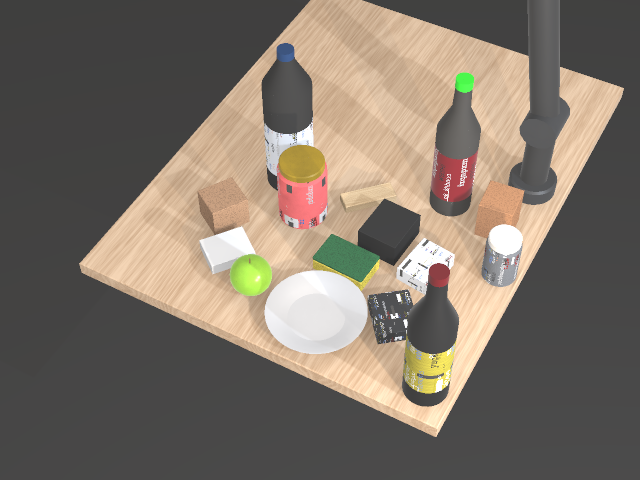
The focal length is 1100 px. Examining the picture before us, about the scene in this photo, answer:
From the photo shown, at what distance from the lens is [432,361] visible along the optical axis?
1.659 metres

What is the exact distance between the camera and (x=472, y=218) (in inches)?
79.21

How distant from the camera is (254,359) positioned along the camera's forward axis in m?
2.891

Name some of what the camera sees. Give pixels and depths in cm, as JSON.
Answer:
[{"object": "bottle", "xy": [430, 342], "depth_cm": 162.2}]

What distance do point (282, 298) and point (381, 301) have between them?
170mm

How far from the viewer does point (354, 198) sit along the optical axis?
79.59 inches

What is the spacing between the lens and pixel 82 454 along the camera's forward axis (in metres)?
2.717

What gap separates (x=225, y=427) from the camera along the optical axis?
9.062 ft

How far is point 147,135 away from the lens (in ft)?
11.239

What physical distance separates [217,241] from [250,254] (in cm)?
9.5

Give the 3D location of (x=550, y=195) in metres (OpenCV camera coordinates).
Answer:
(0.423, -0.082, 2.023)

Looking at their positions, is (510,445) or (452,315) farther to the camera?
(510,445)

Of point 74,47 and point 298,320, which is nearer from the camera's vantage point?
point 298,320

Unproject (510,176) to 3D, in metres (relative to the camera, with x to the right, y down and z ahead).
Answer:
(0.351, -0.117, 2.034)

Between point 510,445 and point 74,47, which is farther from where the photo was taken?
point 74,47

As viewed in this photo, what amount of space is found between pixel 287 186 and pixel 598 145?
1737 millimetres

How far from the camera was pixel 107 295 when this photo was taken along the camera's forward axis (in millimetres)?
3030

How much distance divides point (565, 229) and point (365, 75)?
113.5 cm
